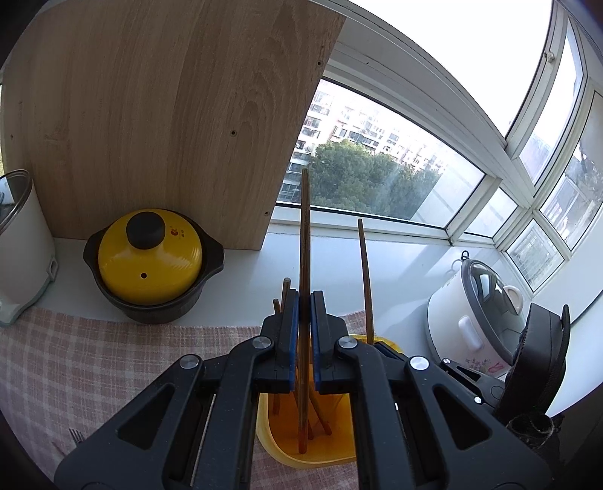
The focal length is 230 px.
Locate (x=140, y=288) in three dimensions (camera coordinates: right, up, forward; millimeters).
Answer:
(-176, -54, 204)

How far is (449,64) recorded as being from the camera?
0.338 m

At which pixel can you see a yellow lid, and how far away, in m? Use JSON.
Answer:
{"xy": [149, 260], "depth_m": 0.220}

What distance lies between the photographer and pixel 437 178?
0.600 metres

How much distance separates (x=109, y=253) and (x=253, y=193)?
22.5 centimetres

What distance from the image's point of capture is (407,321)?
433 millimetres

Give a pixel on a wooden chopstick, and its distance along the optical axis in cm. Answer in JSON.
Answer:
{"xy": [304, 241], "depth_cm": 14.2}

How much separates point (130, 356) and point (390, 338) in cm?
42.6

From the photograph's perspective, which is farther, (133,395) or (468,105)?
(468,105)

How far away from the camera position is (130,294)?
200 millimetres

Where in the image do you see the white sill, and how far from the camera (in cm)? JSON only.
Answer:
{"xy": [407, 271], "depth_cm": 56.1}

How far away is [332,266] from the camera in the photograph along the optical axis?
0.476 m

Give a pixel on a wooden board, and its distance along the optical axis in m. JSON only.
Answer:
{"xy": [158, 120], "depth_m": 0.225}

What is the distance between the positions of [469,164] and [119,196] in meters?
0.895

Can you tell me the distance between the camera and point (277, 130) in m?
0.290

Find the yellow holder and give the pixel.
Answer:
[339, 449]

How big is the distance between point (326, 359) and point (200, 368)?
0.145 ft

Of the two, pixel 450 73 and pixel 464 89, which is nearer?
pixel 450 73

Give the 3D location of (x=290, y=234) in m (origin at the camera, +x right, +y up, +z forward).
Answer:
(-0.026, 0.009, 0.499)

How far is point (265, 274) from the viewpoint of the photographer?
398mm

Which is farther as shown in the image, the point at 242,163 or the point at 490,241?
the point at 490,241

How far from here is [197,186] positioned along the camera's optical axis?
12.08 inches
